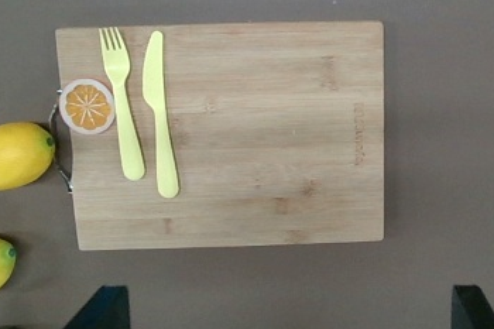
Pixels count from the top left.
Would the orange seen at column 85, row 102 sit on the left once the photo is rotated through 180 degrees? Format: JSON
Answer:
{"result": "no"}
Of the two sideways gaps around the orange seen at column 85, row 102, is the gap to the left border the smaller one? Format: JSON
Answer:
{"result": "yes"}
